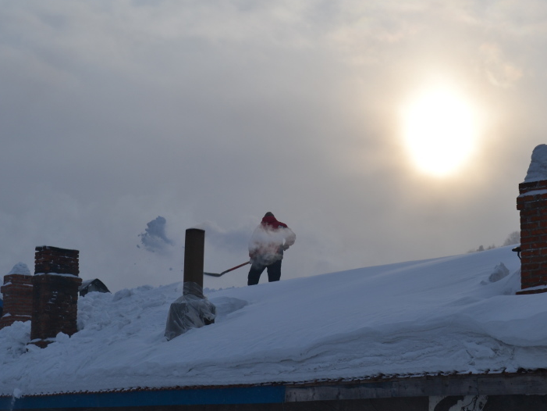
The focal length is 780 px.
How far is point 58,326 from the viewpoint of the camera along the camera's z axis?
570 inches

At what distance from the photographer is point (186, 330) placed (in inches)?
474

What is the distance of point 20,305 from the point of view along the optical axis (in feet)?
52.1

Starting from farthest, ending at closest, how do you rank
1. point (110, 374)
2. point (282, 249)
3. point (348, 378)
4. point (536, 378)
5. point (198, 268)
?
point (282, 249) → point (198, 268) → point (110, 374) → point (348, 378) → point (536, 378)

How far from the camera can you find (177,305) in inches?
478

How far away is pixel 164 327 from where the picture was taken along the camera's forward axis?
42.2ft

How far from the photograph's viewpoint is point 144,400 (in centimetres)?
1040

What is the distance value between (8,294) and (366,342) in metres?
10.2

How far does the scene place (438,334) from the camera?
733 centimetres

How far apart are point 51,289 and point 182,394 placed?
5.65m

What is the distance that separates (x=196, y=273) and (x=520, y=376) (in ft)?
25.5

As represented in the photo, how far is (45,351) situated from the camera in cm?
1359

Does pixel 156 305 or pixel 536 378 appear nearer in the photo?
pixel 536 378

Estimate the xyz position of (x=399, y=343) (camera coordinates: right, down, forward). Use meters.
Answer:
(1.25, 1.36, 7.61)

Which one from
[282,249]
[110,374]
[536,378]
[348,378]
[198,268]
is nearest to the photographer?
[536,378]

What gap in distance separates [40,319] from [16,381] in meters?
1.74

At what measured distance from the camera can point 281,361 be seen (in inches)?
341

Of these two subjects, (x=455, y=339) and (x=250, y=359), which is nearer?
(x=455, y=339)

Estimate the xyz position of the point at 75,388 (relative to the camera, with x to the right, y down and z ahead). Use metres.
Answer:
(-2.91, 2.69, 11.53)

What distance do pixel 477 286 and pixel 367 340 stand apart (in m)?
1.76

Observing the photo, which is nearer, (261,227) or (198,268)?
(198,268)

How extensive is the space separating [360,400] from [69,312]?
808 centimetres

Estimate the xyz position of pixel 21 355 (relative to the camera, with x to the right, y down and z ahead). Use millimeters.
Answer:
(-4485, 2677, 14006)
